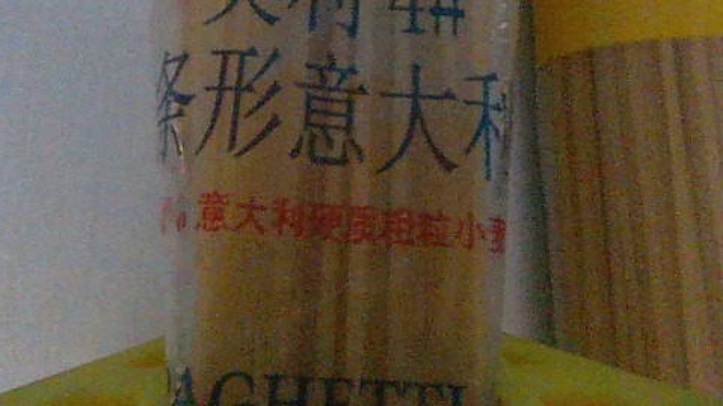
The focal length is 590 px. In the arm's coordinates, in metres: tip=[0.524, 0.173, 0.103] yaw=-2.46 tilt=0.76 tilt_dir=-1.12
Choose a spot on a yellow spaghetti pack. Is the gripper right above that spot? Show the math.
Yellow spaghetti pack: pixel (672, 73)
Going straight down, the gripper lands at: (335, 358)
Error right in the picture ≈ 0.064 m
Error up in the picture ≈ 0.050 m
Picture right, in the arm's axes = (cos(yaw), sin(yaw)) = (cos(-2.46), sin(-2.46)) = (-0.777, -0.630)
Picture up, in the arm's axes = (-sin(yaw), cos(yaw)) = (0.630, -0.777)
Move = error right × picture right + error up × picture up = 0.064 × (-0.777, -0.630) + 0.050 × (0.630, -0.777) = (-0.018, -0.079) m
Target = tip + move = (0.524, 0.173) + (-0.018, -0.079) = (0.506, 0.094) m
Length of the move = √((-0.018)² + (-0.079)²) = 0.081 m
Lined up (within 0.02 m)? 0.081 ≥ 0.02, so no
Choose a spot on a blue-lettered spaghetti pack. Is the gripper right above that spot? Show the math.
Blue-lettered spaghetti pack: pixel (332, 148)
Going straight down, the gripper lands at: (335, 358)
Error right in the picture ≈ -0.007 m
Error up in the picture ≈ 0.026 m
Picture right, in the arm's axes = (cos(yaw), sin(yaw)) = (cos(-2.46), sin(-2.46)) = (-0.777, -0.630)
Picture up, in the arm's axes = (-sin(yaw), cos(yaw)) = (0.630, -0.777)
Move = error right × picture right + error up × picture up = -0.007 × (-0.777, -0.630) + 0.026 × (0.630, -0.777) = (0.022, -0.016) m
Target = tip + move = (0.524, 0.173) + (0.022, -0.016) = (0.546, 0.157) m
Length of the move = √(0.022² + (-0.016)²) = 0.027 m
Lined up (within 0.02 m)? 0.027 ≥ 0.02, so no
